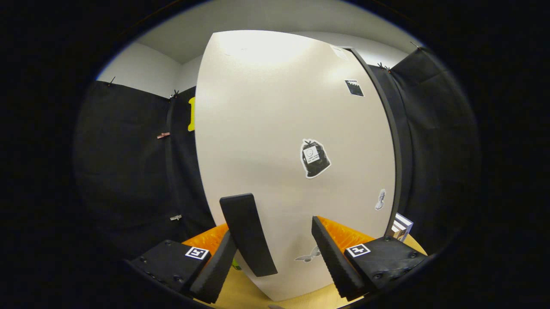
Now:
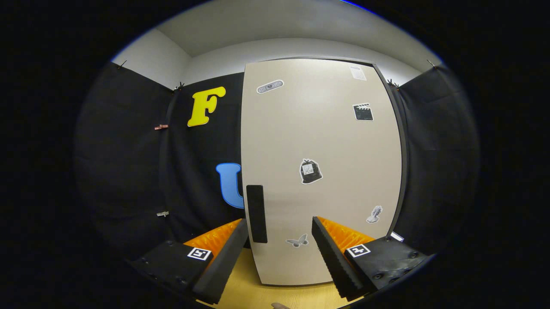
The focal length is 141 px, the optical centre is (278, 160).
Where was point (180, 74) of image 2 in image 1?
[173, 83]
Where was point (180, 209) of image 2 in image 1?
[192, 211]
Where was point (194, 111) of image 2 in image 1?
[192, 116]
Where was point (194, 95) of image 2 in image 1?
[190, 100]
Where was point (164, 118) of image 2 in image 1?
[165, 126]
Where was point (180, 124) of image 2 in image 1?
[181, 130]
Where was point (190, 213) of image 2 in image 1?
[201, 214]
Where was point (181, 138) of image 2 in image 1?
[183, 144]
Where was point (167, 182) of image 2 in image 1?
[176, 187]
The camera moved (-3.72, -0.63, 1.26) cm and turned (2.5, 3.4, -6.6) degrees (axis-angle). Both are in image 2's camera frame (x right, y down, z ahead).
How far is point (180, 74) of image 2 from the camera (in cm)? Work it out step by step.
In image 1: (173, 83)
Lens distortion: too large to triangulate
Estimated depth ≈ 85.4 cm
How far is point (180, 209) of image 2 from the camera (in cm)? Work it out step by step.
In image 1: (192, 211)
Lens distortion: too large to triangulate
Estimated depth ≈ 71.4 cm
